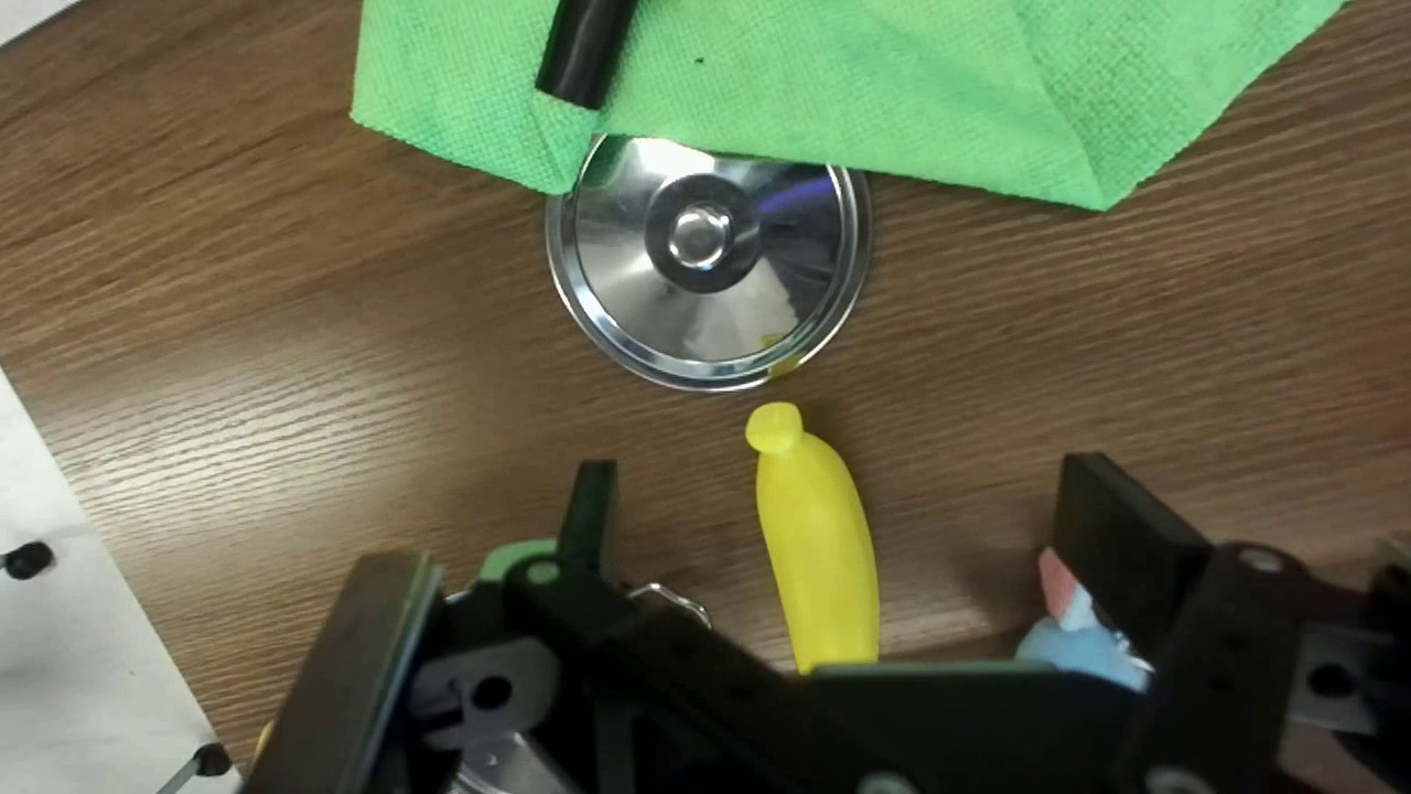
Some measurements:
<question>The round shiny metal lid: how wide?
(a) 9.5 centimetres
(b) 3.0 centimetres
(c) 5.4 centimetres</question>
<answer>a</answer>
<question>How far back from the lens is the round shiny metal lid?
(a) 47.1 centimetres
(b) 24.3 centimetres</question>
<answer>b</answer>
